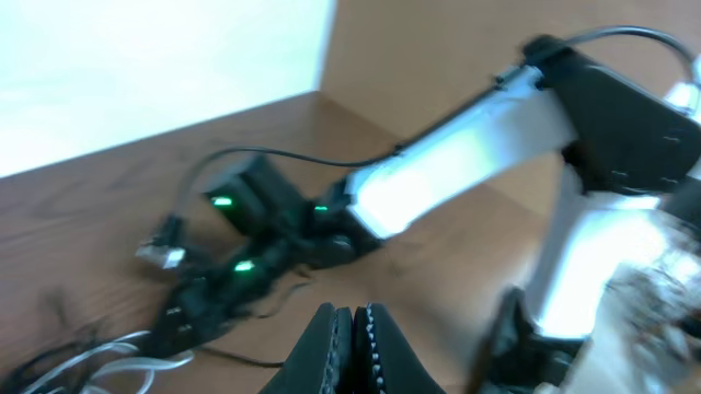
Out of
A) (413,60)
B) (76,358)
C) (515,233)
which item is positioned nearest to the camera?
(76,358)

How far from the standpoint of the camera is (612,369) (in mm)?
573

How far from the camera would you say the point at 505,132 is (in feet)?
0.877

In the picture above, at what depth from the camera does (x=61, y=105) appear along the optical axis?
0.546 metres

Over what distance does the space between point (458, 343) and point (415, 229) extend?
250 millimetres

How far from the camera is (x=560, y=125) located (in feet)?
0.836

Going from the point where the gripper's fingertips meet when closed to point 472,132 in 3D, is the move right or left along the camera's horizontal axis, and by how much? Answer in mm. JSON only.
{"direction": "right", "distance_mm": 93}

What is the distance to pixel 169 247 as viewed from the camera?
1.216 ft

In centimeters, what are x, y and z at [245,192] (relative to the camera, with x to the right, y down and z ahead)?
(-9.7, -0.5, 32.0)

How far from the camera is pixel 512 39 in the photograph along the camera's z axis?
81.4 centimetres

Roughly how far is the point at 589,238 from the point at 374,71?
815mm

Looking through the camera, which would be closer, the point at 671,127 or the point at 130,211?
the point at 671,127

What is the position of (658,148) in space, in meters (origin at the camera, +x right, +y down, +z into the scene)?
(0.202, -0.033, 0.233)

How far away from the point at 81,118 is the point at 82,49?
112 mm

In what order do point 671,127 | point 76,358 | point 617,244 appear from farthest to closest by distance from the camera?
point 76,358 → point 617,244 → point 671,127

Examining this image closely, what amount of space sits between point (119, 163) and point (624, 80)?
71.9 cm

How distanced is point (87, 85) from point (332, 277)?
499 mm

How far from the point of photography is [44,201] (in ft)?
1.713

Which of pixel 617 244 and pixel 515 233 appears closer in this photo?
pixel 617 244

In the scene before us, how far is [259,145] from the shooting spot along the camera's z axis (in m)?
0.807

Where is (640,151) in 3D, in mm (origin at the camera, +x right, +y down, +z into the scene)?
(193, -31, 237)

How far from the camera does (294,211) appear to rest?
1.129 ft

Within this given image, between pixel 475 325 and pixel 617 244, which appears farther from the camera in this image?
pixel 475 325

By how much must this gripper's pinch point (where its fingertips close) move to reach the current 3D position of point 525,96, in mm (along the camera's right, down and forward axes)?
(126, -107, 162)

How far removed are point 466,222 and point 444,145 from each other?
0.564 m

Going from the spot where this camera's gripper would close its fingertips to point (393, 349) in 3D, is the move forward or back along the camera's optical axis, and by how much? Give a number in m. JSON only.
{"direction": "back", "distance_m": 0.028}

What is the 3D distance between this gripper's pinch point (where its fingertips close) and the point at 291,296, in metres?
0.451
